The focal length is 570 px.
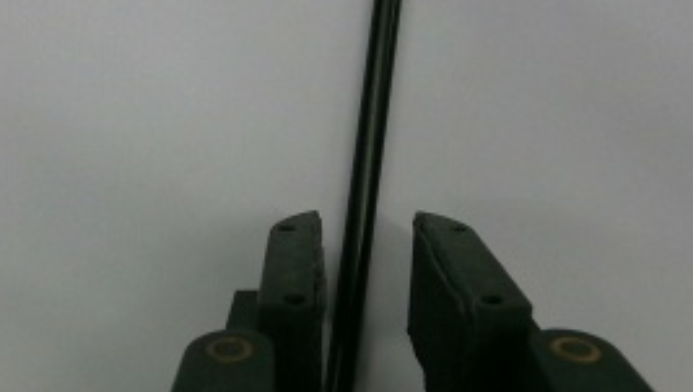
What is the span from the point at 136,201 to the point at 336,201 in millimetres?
41

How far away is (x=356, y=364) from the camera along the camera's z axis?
113mm

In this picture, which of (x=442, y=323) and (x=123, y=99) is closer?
(x=442, y=323)

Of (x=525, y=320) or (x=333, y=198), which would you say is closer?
(x=525, y=320)

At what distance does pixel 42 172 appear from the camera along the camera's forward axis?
112mm

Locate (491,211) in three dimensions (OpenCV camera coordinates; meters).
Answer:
(0.030, 0.003, 0.120)

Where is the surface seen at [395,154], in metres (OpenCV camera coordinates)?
(0.010, -0.009, 0.120)

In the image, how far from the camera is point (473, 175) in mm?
121

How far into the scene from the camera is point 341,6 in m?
0.122

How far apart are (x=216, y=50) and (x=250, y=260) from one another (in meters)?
0.045

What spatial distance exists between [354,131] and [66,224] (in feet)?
0.203

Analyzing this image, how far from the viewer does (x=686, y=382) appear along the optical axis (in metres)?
0.120

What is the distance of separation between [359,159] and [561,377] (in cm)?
6.5

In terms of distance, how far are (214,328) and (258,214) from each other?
0.081 feet

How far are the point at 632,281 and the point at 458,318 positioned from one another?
0.217 ft

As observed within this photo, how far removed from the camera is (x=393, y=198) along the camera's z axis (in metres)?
0.119

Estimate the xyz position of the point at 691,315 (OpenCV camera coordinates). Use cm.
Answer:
(7.3, 2.6, 12.2)

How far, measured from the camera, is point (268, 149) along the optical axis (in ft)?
0.384

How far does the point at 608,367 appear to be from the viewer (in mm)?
66

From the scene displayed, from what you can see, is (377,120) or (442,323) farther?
(377,120)

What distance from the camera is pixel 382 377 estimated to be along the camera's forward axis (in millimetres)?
114
